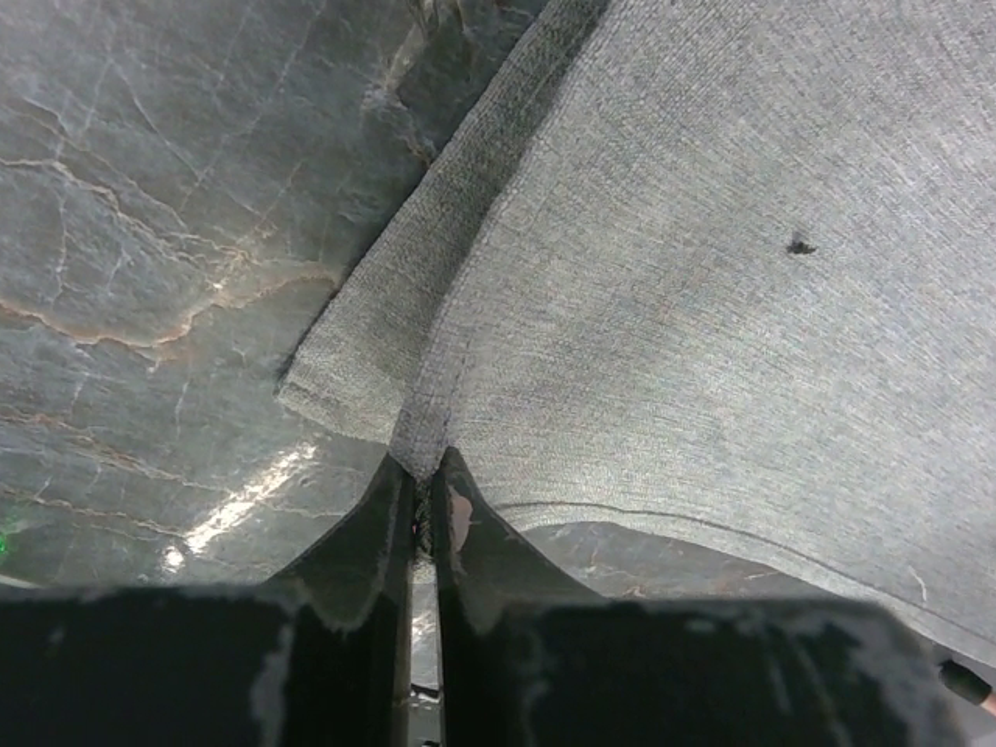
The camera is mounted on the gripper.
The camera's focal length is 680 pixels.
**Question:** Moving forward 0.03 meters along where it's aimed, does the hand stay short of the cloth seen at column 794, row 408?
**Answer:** Yes.

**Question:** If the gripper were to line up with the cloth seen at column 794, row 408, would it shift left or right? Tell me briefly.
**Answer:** Right, no doubt.

